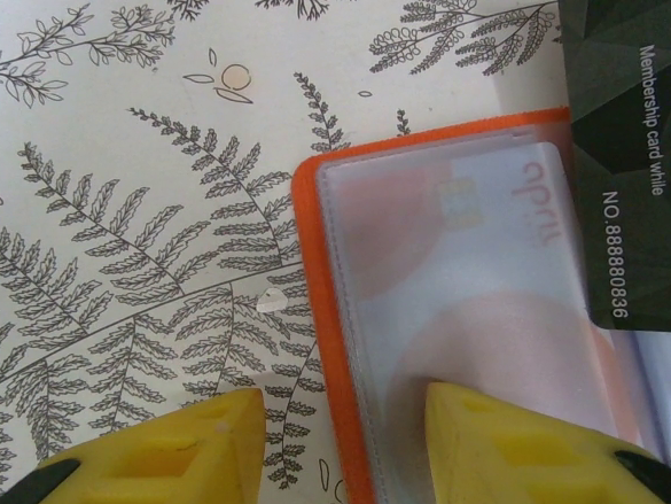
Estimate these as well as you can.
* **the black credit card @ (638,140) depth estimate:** 3.5 inches.
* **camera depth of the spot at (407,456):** 4.0 inches.
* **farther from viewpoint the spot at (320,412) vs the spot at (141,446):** The spot at (320,412).
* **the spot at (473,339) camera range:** 4.0 inches.
